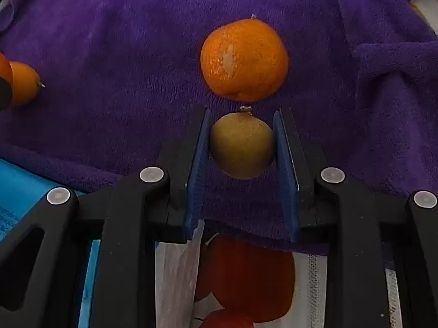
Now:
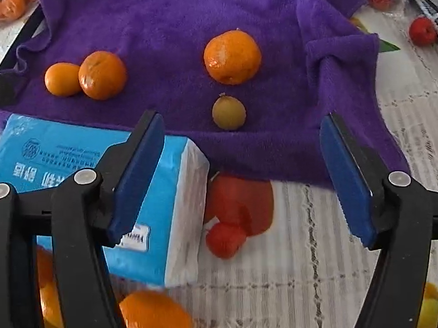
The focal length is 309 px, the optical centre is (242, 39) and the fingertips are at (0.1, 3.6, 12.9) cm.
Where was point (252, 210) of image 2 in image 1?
[264, 290]
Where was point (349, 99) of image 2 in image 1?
[417, 135]
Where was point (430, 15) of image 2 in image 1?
out of view
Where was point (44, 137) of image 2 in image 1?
out of view
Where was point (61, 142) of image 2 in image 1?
out of view
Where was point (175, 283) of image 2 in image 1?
out of view
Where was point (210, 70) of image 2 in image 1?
[210, 82]
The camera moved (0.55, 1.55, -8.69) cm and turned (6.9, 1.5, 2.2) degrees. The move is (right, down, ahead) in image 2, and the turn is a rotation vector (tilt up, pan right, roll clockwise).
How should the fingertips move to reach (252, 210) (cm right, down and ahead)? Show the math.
Match in image 1: (264, 290)
Lens distortion: too large to triangulate
Depth by eye ≈ 18.0 cm
Right of the camera ≈ 0.7 cm
Down from the camera ≈ 11.2 cm
Offset = (right, down, depth) - fingertips = (0.7, 11.2, 18.0) - (0.1, 3.6, 12.9) = (0.6, 7.6, 5.1) cm
Between the fingers? no
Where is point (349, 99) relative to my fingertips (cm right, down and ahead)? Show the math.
Match in image 1: (417, 135)
Lens distortion: too large to triangulate
Depth by eye ≈ 19.6 cm
Right of the camera ≈ 7.2 cm
Down from the camera ≈ 4.1 cm
Offset = (right, down, depth) - fingertips = (7.2, 4.1, 19.6) - (0.1, 3.6, 12.9) = (7.1, 0.5, 6.7) cm
Between the fingers? no
